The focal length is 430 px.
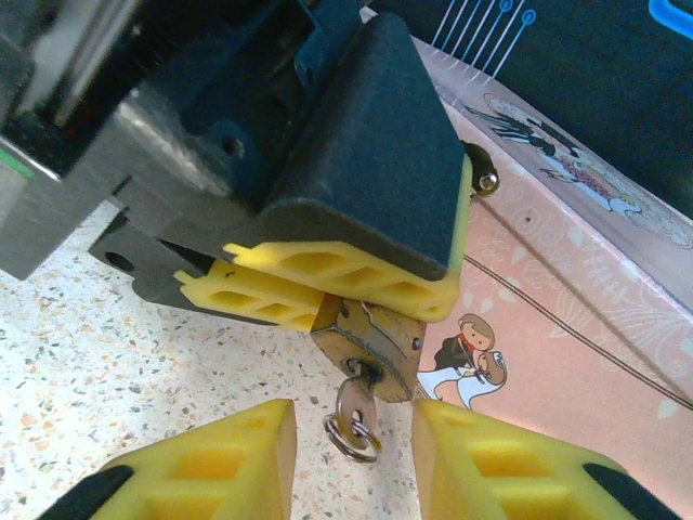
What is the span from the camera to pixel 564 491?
5.8 cm

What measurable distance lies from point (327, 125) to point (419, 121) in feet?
0.076

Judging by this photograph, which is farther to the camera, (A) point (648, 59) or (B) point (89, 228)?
(A) point (648, 59)

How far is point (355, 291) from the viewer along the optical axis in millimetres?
84

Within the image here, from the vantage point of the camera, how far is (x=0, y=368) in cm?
14.9

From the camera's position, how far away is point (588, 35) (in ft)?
1.714

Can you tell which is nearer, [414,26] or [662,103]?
[662,103]

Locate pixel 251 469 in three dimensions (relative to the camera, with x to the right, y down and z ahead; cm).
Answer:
(-1.5, 3.1, 6.4)

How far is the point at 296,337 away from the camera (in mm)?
199

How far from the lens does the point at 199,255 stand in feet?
0.256

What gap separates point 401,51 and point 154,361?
0.148 m

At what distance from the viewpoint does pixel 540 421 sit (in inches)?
5.79

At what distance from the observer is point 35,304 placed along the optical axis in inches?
6.63

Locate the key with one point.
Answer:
(352, 406)

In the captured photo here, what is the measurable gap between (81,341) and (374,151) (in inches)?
6.09

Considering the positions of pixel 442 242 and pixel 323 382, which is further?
pixel 323 382

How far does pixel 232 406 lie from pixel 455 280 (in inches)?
4.79

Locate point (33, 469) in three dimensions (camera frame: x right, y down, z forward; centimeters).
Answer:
(-10.0, 6.5, 13.3)
